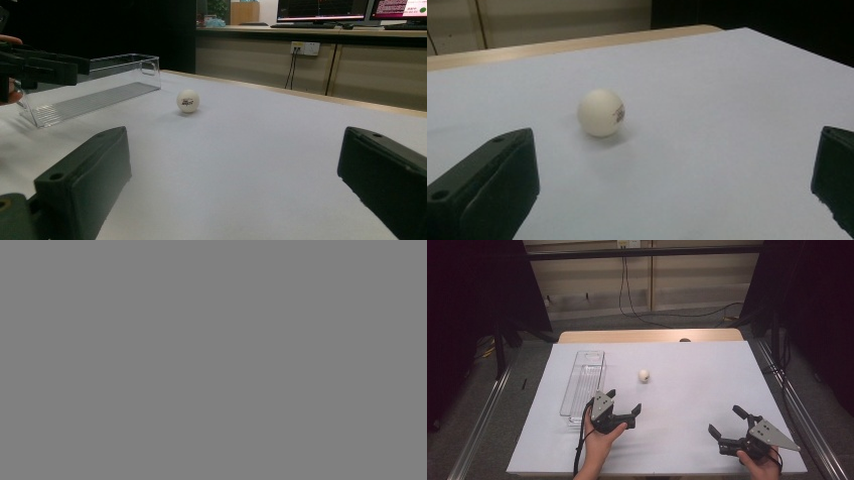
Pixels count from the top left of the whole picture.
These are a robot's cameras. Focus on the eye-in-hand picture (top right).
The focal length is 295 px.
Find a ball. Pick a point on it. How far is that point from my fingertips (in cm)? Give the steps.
Where the fingertips would meet: at (670, 140), depth ≈ 11.4 cm
Ball: at (601, 113), depth ≈ 23.3 cm
Forward = object depth - fingertip depth = 23.3 - 11.4 = 11.9 cm
Right of the fingertips ≈ -4.4 cm
Down from the fingertips ≈ -1.4 cm
Straight-line distance = sqrt(forward^2 + right^2 + down^2) = sqrt(11.9^2 + (-4.4)^2 + (-1.4)^2) = 12.8 cm
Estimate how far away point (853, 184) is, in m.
0.068
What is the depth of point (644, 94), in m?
0.324
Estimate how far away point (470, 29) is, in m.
1.297
